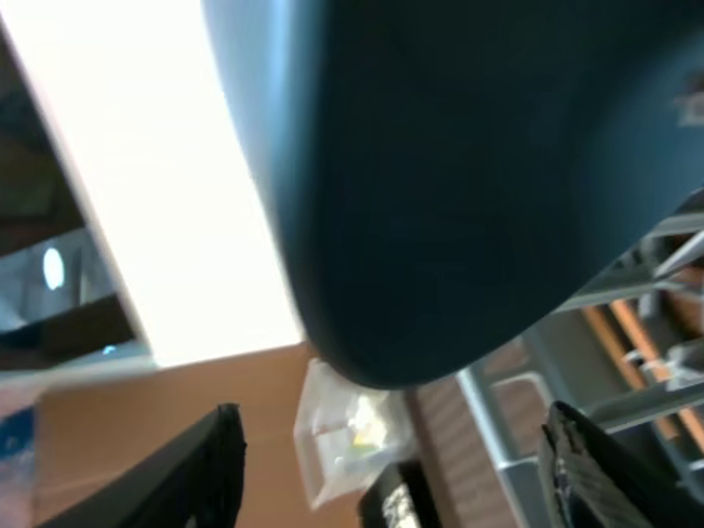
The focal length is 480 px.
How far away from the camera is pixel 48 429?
1.100 meters

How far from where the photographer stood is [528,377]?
0.787 feet

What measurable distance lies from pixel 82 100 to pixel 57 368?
2.748 feet

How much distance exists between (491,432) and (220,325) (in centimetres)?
97.1

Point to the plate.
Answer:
(477,174)

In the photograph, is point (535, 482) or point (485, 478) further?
point (485, 478)

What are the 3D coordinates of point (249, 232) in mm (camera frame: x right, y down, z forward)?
(-175, -55, 847)

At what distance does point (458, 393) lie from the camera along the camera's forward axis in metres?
0.459

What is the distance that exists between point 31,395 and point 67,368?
0.085 meters

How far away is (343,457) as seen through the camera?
82.7 cm

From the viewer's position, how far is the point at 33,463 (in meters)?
1.060

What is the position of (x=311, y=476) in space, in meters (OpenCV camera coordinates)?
(-0.065, 0.354, 0.805)

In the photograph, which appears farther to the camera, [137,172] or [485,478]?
[137,172]

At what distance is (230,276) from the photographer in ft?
3.126

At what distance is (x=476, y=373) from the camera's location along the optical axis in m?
0.238

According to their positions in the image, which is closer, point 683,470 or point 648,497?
point 648,497

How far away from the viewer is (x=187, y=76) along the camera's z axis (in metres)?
0.572

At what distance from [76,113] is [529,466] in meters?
0.608
